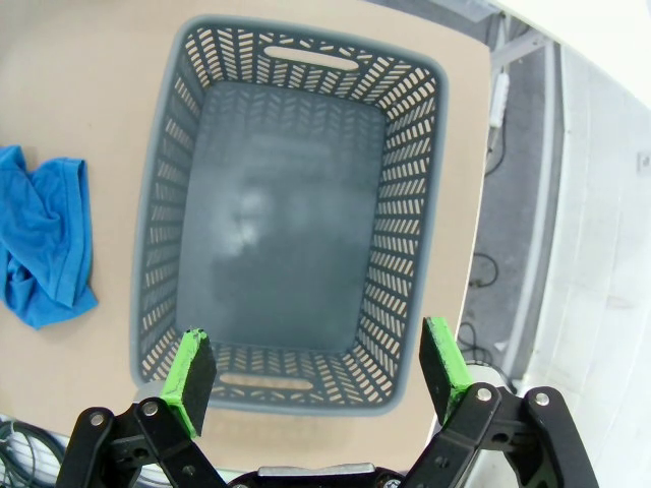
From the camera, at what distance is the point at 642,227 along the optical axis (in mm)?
1083

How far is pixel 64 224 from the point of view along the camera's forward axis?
0.342 m

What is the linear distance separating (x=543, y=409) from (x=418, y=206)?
0.258 m

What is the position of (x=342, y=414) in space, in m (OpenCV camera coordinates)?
(0.011, 0.143, 0.301)

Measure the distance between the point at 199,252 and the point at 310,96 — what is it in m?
0.219

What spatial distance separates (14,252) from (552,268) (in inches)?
76.10

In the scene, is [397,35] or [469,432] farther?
[397,35]

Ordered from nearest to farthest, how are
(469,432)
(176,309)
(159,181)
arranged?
(469,432), (159,181), (176,309)

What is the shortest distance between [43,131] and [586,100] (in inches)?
78.83

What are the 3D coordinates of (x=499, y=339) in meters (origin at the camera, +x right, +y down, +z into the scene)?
(0.790, 0.411, 1.556)

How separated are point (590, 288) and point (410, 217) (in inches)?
58.66

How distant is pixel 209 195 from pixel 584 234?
1.651 metres

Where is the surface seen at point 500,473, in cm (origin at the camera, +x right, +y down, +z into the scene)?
(77.6, 101.0, 133.0)

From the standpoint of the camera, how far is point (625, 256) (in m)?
1.168

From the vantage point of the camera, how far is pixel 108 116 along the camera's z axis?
0.350m

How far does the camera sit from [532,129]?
153.4 centimetres

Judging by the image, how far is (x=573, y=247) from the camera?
1470 mm

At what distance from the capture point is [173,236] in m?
0.348

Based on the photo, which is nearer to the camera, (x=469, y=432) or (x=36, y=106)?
(x=469, y=432)

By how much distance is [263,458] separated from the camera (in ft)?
1.366

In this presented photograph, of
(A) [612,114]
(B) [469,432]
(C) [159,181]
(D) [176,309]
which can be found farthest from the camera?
(A) [612,114]

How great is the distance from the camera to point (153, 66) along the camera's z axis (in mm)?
357

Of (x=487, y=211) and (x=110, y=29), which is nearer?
(x=110, y=29)
